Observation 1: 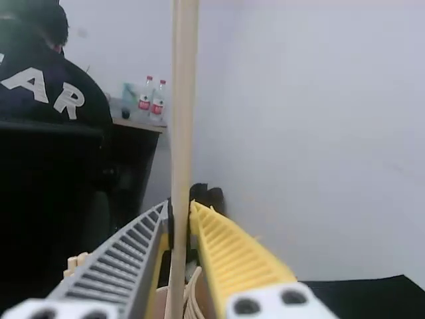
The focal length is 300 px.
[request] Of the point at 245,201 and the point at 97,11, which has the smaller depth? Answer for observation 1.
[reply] The point at 245,201.
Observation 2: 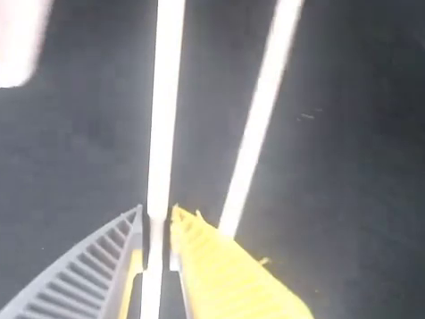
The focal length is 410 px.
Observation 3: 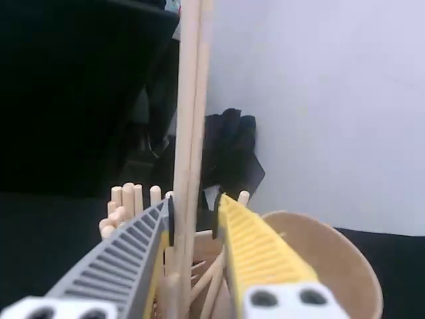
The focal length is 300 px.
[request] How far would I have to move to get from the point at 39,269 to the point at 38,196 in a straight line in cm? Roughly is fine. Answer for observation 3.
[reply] 10cm.
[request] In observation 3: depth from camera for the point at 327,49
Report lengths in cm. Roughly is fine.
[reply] 84cm.
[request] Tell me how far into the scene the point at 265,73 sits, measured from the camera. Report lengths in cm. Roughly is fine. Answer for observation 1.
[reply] 102cm.
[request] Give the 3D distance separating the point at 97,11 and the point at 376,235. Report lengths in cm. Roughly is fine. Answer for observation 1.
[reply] 144cm.
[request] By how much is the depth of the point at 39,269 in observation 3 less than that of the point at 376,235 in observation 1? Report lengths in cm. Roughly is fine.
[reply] 34cm.
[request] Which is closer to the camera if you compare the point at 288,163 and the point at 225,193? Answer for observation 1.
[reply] The point at 288,163.
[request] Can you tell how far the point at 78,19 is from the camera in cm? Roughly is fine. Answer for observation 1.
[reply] 142cm.
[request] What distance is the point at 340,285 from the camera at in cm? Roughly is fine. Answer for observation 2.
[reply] 21cm.
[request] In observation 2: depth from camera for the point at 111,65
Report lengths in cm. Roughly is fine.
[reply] 20cm.
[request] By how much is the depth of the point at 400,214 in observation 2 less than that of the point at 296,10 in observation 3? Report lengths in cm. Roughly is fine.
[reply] 77cm.
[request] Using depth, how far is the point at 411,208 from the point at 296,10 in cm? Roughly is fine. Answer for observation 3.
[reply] 68cm.
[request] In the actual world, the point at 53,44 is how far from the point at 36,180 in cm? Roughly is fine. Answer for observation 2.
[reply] 8cm.
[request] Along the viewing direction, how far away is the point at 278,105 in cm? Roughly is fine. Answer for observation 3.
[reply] 101cm.
